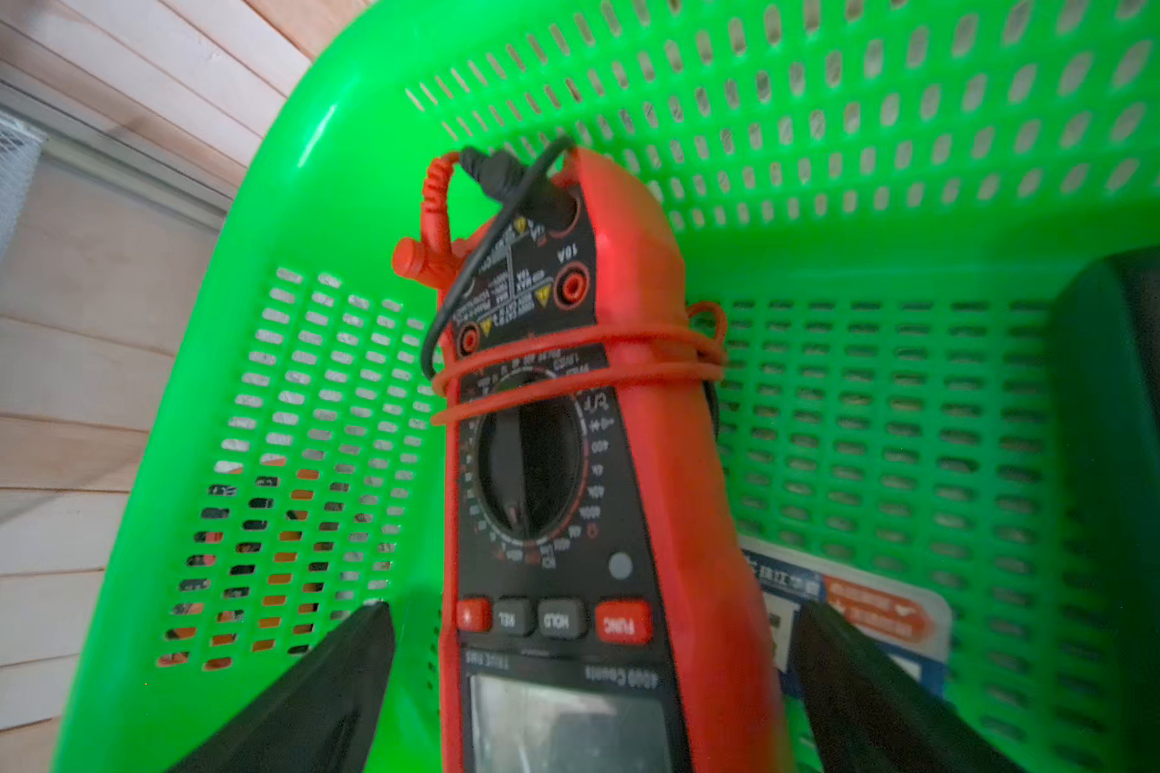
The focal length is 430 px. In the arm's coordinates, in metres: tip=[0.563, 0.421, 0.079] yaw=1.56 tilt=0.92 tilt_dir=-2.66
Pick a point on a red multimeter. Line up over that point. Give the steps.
Red multimeter: pixel (606, 645)
Going straight down, the gripper lands at: (599, 630)
Offset right in the picture ~ 0.010 m
Offset up in the picture ~ 0.001 m
Picture right, in the arm's axes = (cos(yaw), sin(yaw)) = (cos(1.56), sin(1.56)) = (0.011, 1.000)
Picture up, in the arm's axes = (-sin(yaw), cos(yaw)) = (-1.000, 0.011)
Move = offset right * picture right + offset up * picture up = 0.010 * (0.011, 1.000) + 0.001 * (-1.000, 0.011) = (-0.001, 0.010) m
Goal = tip + move = (0.563, 0.421) + (-0.001, 0.010) = (0.562, 0.431) m
Distance to move = sqrt((-0.001)**2 + 0.010**2) = 0.010 m
Lined up already (within 0.02 m)? 0.010 < 0.02, so yes
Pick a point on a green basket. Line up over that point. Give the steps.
Green basket: pixel (891, 160)
Going straight down, the gripper lands at: (599, 630)
Offset right in the picture ~ 0.071 m
Offset up in the picture ~ 0.105 m
Picture right, in the arm's axes = (cos(yaw), sin(yaw)) = (cos(1.56), sin(1.56)) = (0.011, 1.000)
Picture up, in the arm's axes = (-sin(yaw), cos(yaw)) = (-1.000, 0.011)
Move = offset right * picture right + offset up * picture up = 0.071 * (0.011, 1.000) + 0.105 * (-1.000, 0.011) = (-0.104, 0.072) m
Goal = tip + move = (0.563, 0.421) + (-0.104, 0.072) = (0.459, 0.493) m
Distance to move = sqrt((-0.104)**2 + 0.072**2) = 0.126 m
Lined up already (within 0.02 m)? 0.126 >= 0.02, so no
